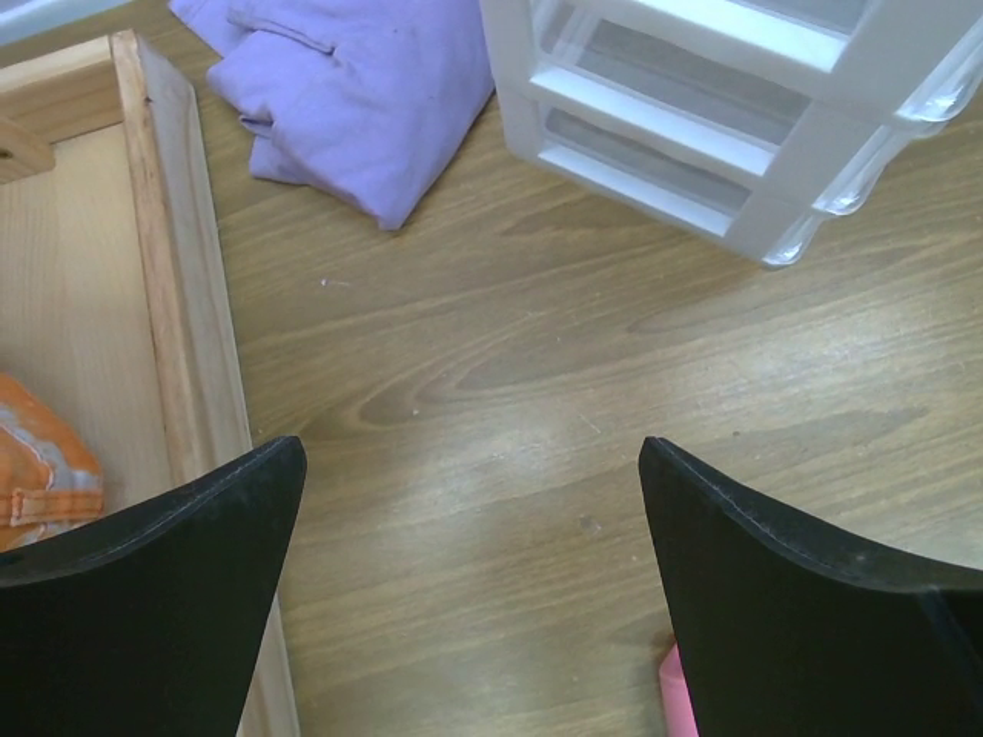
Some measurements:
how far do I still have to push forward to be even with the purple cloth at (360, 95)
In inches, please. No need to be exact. 9
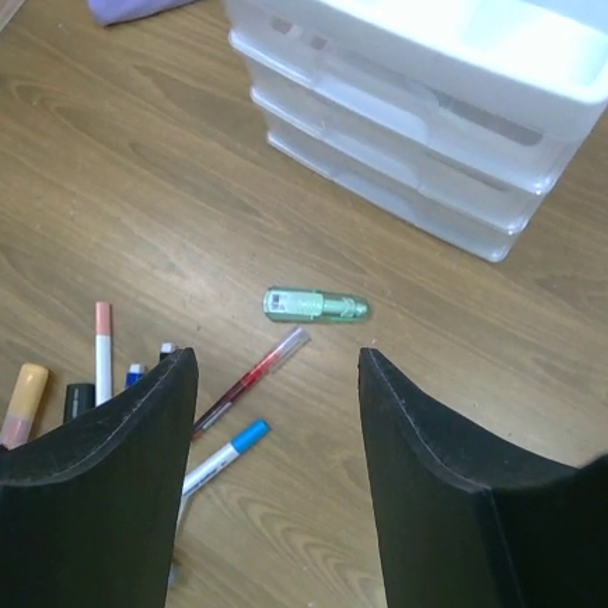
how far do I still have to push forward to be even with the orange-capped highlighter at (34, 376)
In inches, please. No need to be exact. 6
